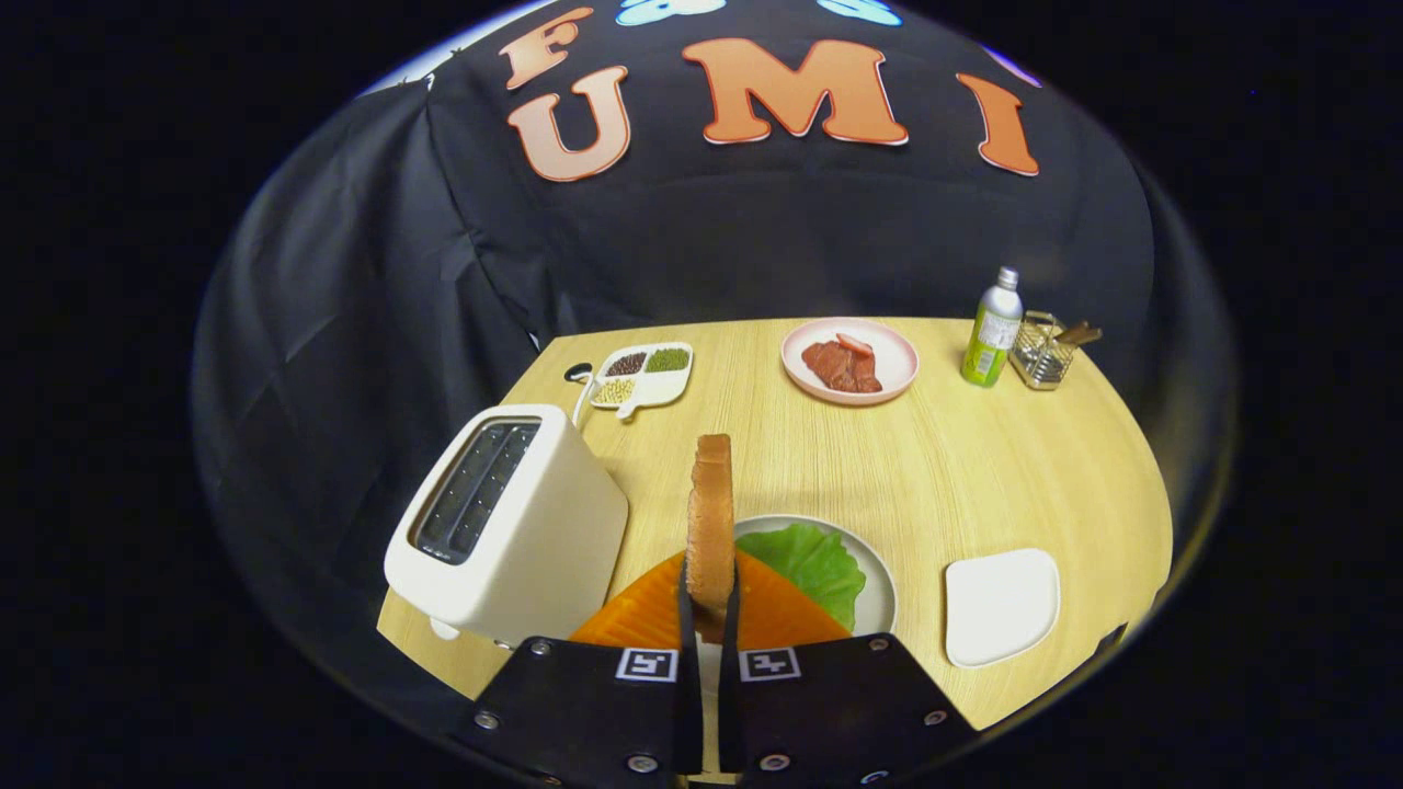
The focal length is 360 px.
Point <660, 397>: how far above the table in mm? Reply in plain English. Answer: It's 16 mm up.
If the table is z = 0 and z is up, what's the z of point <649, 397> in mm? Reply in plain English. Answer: Its height is 17 mm.
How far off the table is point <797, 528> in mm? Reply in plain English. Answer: It's 25 mm up.
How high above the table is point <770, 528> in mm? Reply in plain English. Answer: It's 22 mm up.
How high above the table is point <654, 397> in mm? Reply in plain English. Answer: Its height is 16 mm.
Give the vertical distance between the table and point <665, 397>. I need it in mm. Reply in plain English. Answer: Its height is 15 mm.
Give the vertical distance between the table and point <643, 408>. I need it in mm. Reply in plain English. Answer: It's 0 mm up.
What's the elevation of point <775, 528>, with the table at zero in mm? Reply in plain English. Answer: It's 22 mm up.
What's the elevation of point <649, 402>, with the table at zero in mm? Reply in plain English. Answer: Its height is 16 mm.
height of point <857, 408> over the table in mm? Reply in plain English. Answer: Its height is 0 mm.
